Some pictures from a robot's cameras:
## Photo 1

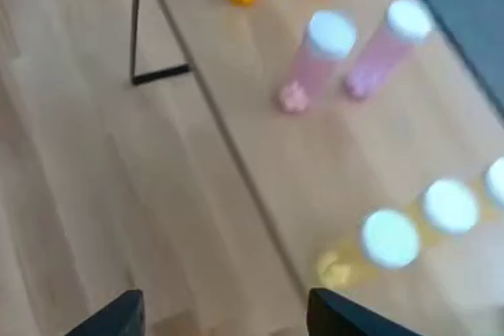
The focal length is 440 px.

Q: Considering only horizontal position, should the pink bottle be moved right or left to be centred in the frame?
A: left
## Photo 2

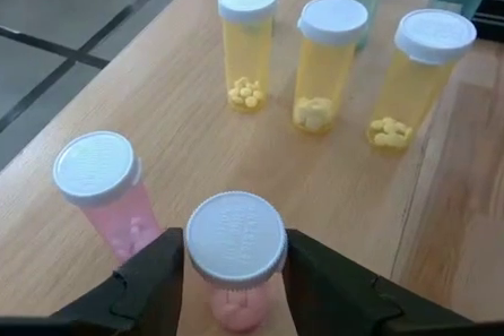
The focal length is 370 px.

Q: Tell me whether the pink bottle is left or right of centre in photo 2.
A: left
